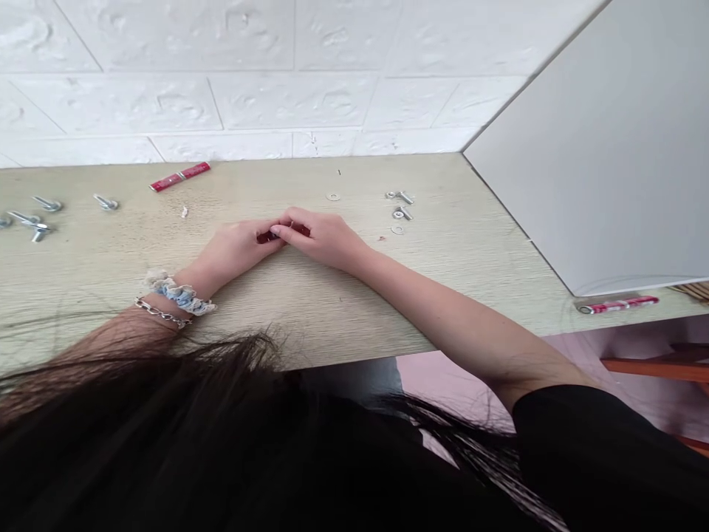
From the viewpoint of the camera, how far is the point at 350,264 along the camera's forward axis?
25.3cm

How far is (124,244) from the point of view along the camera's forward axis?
0.790 feet

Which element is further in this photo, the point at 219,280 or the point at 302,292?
the point at 302,292

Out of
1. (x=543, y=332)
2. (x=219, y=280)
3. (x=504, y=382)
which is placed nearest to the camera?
(x=219, y=280)

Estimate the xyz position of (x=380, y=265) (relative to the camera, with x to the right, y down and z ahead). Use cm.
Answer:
(2.5, -0.1, 25.3)

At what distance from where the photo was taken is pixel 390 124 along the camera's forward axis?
372 mm

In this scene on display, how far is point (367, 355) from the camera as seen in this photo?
0.850 ft

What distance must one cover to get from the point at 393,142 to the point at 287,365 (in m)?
0.459

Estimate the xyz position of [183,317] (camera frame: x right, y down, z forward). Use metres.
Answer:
(-0.163, 0.066, 0.196)

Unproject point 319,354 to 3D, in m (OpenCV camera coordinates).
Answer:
(-0.037, 0.123, 0.246)

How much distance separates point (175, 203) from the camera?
285mm

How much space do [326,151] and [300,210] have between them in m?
0.220

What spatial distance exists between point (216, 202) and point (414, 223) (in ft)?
0.954

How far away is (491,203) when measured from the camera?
43.3cm

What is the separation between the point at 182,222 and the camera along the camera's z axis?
10.79 inches

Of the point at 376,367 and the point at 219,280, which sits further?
the point at 376,367

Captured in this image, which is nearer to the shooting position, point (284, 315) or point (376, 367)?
point (284, 315)

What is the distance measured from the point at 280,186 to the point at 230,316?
257mm

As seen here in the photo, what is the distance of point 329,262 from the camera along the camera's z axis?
0.256 metres

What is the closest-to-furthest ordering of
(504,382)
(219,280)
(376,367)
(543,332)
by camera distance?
1. (219,280)
2. (504,382)
3. (543,332)
4. (376,367)

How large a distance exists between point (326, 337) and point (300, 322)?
0.034 metres

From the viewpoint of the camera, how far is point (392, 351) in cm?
26.9

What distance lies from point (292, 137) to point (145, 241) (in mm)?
288
